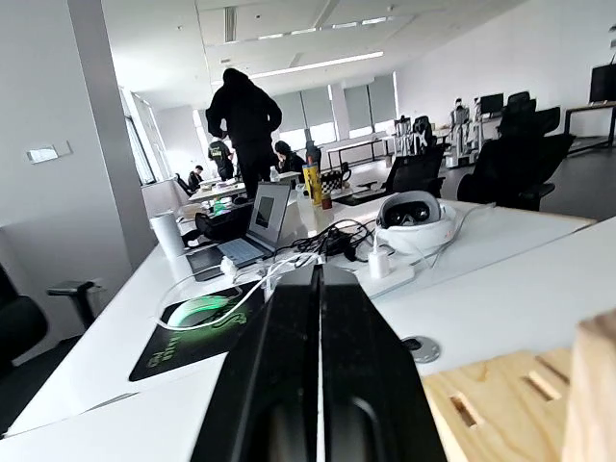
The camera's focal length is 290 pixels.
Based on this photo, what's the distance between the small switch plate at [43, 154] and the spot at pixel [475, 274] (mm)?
2456 millimetres
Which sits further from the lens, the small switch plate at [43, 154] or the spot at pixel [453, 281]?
The small switch plate at [43, 154]
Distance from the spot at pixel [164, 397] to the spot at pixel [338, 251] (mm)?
528 millimetres
